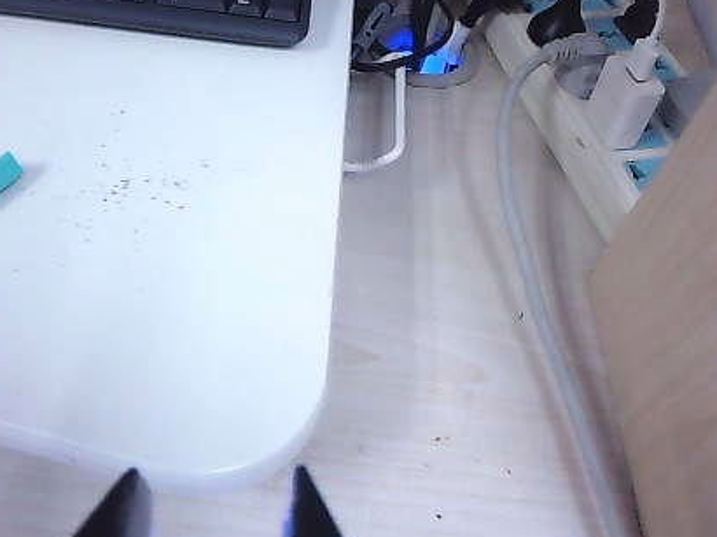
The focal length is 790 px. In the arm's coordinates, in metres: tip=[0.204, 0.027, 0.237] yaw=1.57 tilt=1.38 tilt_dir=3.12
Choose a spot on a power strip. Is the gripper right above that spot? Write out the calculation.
Power strip: pixel (581, 132)
Spot straight below the gripper: below the picture
Error right in the picture ≈ 0.182 m
Error up in the picture ≈ 0.304 m
Picture right, in the arm's axes = (cos(yaw), sin(yaw)) = (cos(1.57), sin(1.57)) = (0.001, 1.000)
Picture up, in the arm's axes = (-sin(yaw), cos(yaw)) = (-1.000, 0.001)
Move = error right × picture right + error up × picture up = 0.182 × (0.001, 1.000) + 0.304 × (-1.000, 0.001) = (-0.304, 0.182) m
New position = tip + move = (0.204, 0.027) + (-0.304, 0.182) = (-0.100, 0.209) m
Distance to move = √((-0.304)² + 0.182²) = 0.354 m
Lined up (within 0.02 m)? 0.354 ≥ 0.02, so no
